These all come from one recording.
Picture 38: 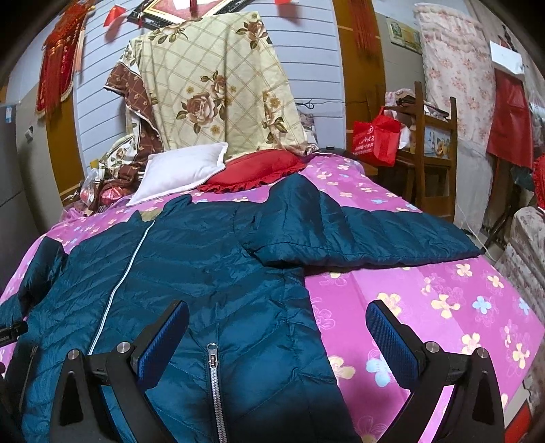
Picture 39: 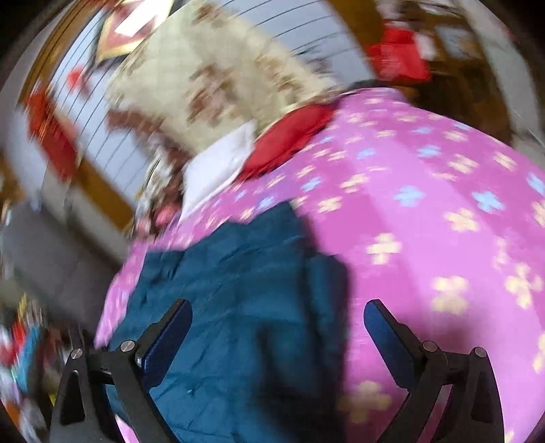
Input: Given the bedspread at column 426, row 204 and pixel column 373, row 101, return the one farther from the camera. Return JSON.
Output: {"answer": "pixel column 373, row 101"}
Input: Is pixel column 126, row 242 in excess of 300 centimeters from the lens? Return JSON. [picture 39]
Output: {"answer": false}
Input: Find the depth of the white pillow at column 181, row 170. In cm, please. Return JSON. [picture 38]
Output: {"answer_cm": 74.7}
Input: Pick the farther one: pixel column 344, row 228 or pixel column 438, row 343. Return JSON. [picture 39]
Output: {"answer": "pixel column 344, row 228"}
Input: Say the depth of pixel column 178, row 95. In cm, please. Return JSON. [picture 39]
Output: {"answer_cm": 77.5}
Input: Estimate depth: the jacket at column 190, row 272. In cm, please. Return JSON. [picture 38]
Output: {"answer_cm": 29.0}
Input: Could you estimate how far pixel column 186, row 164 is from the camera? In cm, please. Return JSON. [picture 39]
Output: {"answer_cm": 99.8}
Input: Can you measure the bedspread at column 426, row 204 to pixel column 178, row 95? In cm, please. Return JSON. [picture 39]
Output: {"answer_cm": 110.9}
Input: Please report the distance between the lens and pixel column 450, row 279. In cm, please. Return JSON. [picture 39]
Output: {"answer_cm": 14.4}
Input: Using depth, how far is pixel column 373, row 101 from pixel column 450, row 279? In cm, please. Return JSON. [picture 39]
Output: {"answer_cm": 61.6}
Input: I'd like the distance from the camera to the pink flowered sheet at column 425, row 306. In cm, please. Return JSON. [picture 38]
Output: {"answer_cm": 21.9}
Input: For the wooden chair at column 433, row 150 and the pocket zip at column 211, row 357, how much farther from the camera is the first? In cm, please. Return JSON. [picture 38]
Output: {"answer_cm": 65.8}
